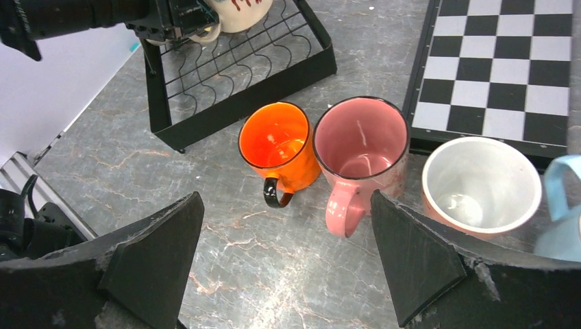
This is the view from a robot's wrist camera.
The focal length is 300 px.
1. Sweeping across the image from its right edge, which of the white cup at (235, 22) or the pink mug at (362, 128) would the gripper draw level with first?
the pink mug
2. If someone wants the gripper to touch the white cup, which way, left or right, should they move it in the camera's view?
left
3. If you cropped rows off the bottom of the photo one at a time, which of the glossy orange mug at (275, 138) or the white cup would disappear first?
the glossy orange mug
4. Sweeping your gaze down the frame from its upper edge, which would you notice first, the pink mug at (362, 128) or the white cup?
the white cup
